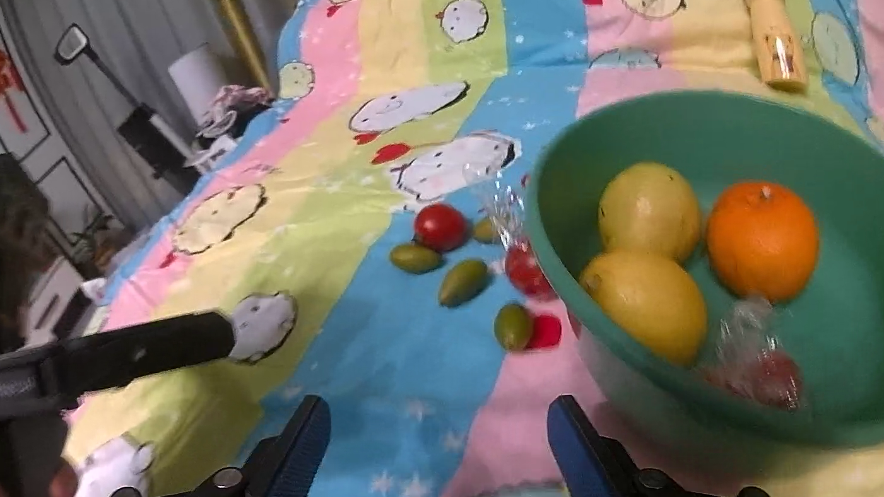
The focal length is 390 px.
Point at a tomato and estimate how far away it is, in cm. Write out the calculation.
Pixel: (438, 228)
Endpoints: (416, 216), (466, 238)
Size in the image = sqrt((466 - 416)^2 + (238 - 216)^2) = 55 px
Physical size: about 3.5 cm
Distance from the camera = focal length * physical size / size in the image = 390 * 3.5 / 55 = 24.8 cm
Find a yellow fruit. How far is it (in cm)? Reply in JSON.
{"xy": [648, 296], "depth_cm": 11.9}
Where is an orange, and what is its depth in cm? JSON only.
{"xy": [761, 230], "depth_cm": 12.6}
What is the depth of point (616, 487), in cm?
6.9
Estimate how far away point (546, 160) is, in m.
0.150
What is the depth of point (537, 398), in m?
0.161
